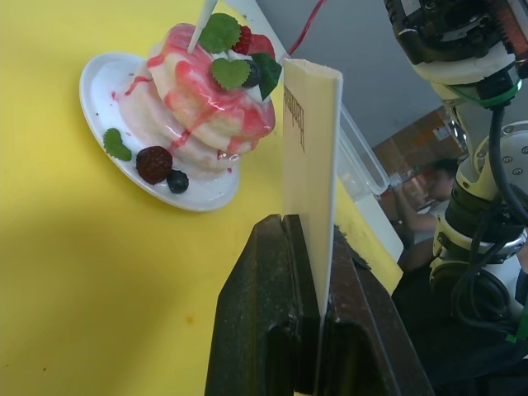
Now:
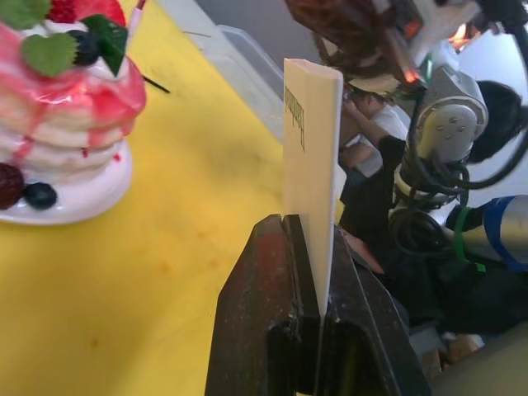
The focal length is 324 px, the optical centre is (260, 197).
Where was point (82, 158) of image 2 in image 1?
[215, 159]
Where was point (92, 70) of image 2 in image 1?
[250, 92]
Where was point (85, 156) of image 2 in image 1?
[218, 158]
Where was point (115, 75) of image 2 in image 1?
[262, 100]
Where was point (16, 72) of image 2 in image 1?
[203, 81]
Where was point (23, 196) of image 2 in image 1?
[166, 178]
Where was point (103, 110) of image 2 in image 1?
[249, 123]
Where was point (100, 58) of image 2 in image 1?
[257, 85]
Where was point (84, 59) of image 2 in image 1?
[250, 82]
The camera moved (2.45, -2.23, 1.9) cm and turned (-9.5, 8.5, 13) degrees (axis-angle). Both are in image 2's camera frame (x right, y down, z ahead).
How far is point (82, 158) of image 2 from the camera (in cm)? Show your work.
Same point in image 1: (215, 159)
Lens distortion: small
Without the rotation = (215, 159) rotated by (9.5, -8.5, -13) degrees = (148, 119)
Shift in x = 148 - 82 = 66 px
Pixels from centre = 148 - 260 = -112 px
Depth = (focal length * move right - pixels from centre * move ahead) / shift = (324 * 2.45 - (-112) * 1.9) / 66 = (793.8 - (-212.8)) / 66 = 1006.6 / 66 = 15.3 cm
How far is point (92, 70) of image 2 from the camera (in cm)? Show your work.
Same point in image 1: (250, 92)
Lens distortion: small
Without the rotation = (250, 92) rotated by (9.5, -8.5, -13) degrees = (167, 37)
Shift in x = 167 - 92 = 75 px
Pixels from centre = 167 - 260 = -93 px
Depth = (focal length * move right - pixels from centre * move ahead) / shift = (324 * 2.45 - (-93) * 1.9) / 75 = (793.8 - (-176.7)) / 75 = 970.5 / 75 = 12.9 cm
